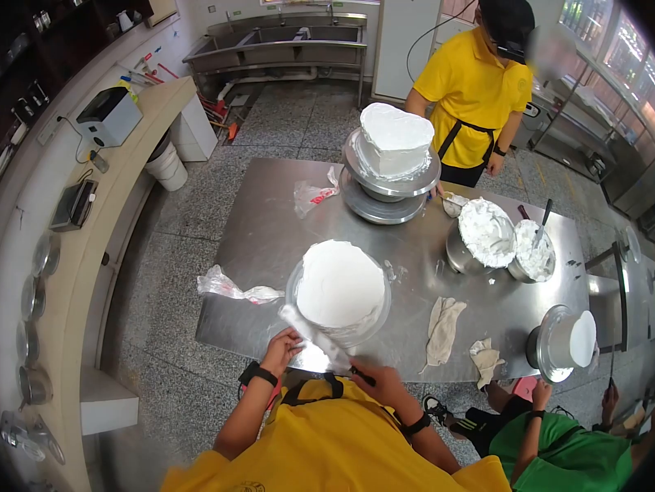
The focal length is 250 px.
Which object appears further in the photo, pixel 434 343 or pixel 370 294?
pixel 434 343

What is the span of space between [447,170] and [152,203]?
2210 mm

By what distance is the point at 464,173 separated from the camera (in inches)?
43.22

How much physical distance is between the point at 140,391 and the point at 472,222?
215.1 cm

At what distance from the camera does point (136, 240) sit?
5.329 ft

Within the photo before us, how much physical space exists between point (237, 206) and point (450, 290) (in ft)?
2.811

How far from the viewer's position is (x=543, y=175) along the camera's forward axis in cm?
184.6

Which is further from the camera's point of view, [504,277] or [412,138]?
[504,277]

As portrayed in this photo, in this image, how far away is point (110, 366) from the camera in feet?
3.965

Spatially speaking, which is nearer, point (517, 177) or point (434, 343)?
point (434, 343)

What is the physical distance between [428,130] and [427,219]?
15.81 inches

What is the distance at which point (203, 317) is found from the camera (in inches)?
30.59

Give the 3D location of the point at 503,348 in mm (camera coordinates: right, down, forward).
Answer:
(641, 370, 692)

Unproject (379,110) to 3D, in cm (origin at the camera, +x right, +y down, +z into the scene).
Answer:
(14.4, -36.8, 60.5)

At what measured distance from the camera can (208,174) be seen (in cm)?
191.1

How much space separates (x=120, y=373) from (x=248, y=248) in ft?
5.332

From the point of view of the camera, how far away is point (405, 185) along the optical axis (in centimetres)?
63.8

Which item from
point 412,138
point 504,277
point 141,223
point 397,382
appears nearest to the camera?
point 397,382

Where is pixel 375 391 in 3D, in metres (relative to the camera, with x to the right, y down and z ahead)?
(0.099, 0.295, 0.446)

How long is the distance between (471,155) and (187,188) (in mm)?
2056

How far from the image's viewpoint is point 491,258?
2.001ft

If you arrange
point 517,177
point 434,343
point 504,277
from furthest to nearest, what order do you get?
point 517,177, point 504,277, point 434,343

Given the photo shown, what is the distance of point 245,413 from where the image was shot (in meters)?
0.430
